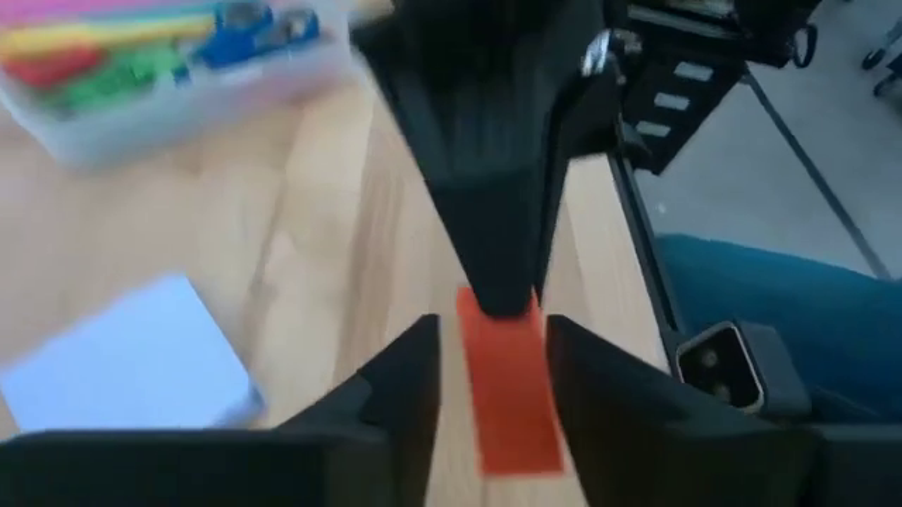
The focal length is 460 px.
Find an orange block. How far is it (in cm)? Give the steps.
Location: (515, 413)
Edges: (501, 319), (522, 473)
Span in pixels = sqrt((522 - 501)**2 + (473 - 319)**2) = 155 px
True span ~ 3.6 cm
Distance = focal length * true span / span in pixels = 460 * 3.6 / 155 = 10.7 cm
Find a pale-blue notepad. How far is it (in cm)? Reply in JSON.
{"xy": [143, 371], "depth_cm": 18.6}
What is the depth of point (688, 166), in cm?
169.3
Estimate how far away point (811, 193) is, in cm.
174.6
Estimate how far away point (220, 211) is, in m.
0.253
